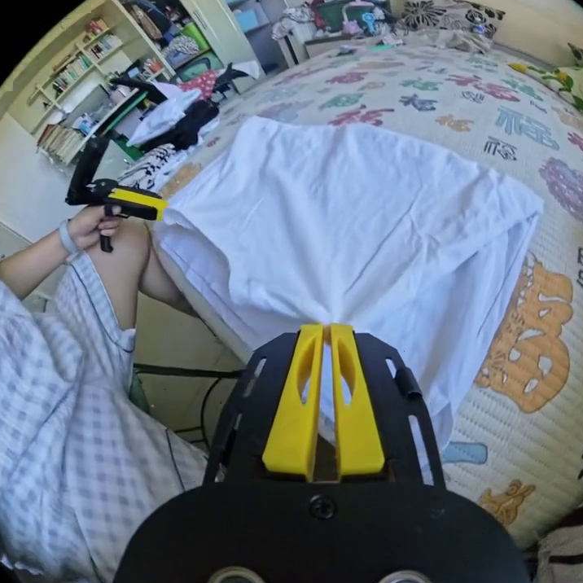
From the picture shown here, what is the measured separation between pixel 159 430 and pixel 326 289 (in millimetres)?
264

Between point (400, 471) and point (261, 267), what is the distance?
261mm

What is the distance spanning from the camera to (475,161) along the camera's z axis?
239mm

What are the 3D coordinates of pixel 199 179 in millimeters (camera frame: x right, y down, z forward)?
(-215, -259, 487)

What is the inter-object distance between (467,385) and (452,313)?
68 mm

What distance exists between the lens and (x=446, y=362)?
0.523 feet

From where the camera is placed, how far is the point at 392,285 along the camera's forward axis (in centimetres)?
20.2

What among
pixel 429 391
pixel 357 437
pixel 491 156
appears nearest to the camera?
pixel 357 437

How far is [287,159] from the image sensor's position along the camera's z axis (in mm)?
375

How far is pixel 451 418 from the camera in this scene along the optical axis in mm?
132

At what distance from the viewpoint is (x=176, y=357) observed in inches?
41.18

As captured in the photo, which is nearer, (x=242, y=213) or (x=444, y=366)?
(x=444, y=366)

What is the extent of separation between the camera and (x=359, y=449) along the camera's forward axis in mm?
53

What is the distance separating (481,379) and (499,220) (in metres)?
0.176

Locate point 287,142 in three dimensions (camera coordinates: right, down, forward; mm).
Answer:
(-18, -295, 412)

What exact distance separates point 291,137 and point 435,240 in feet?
1.190

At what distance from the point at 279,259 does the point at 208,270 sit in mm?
129

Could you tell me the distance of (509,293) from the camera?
0.526ft

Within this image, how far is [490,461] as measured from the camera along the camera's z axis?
10.8 cm

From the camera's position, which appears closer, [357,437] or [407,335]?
[357,437]

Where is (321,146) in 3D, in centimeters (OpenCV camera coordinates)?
(4.2, -25.0, 35.9)

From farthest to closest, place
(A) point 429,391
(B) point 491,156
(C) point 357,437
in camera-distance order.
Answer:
(B) point 491,156 → (A) point 429,391 → (C) point 357,437

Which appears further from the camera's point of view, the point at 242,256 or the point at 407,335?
the point at 242,256
